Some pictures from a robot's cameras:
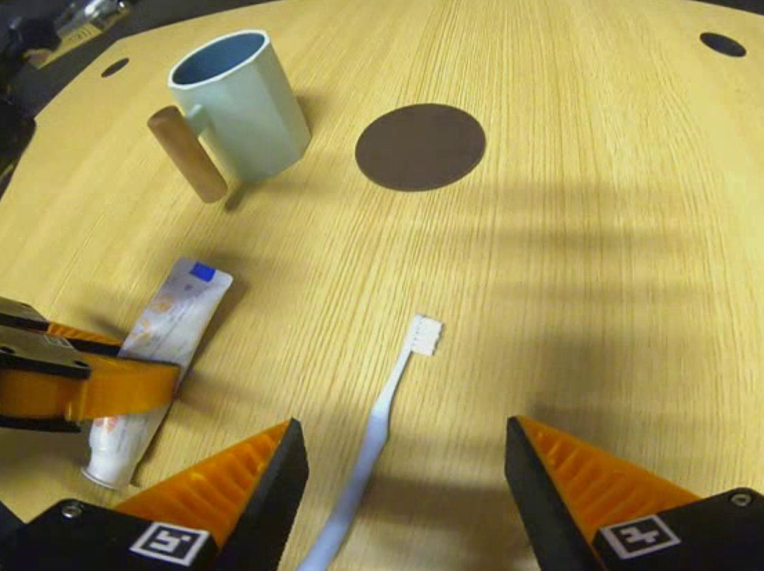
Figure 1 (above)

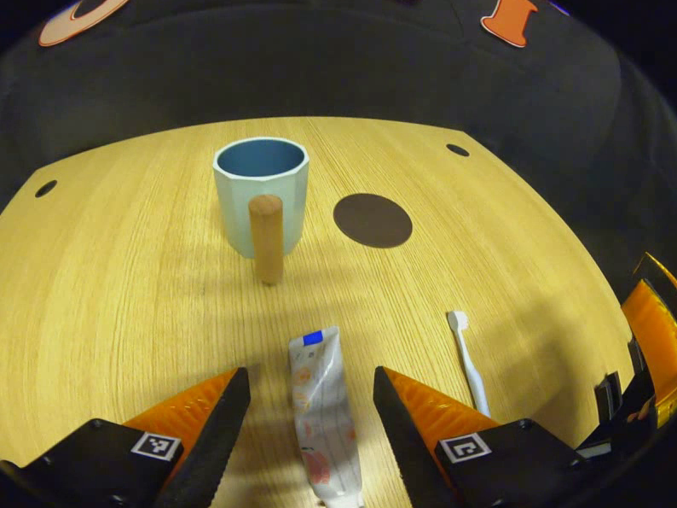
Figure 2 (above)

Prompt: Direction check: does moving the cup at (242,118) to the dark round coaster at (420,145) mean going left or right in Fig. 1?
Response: Right.

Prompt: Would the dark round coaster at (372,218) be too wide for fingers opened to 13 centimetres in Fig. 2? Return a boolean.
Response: False

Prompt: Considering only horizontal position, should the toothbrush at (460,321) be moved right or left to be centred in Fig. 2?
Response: Left.

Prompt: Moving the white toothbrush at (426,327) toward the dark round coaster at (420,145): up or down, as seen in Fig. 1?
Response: Up.

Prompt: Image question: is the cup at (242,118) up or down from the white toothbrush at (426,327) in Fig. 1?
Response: Up.

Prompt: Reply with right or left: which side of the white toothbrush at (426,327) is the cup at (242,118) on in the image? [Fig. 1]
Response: Left.

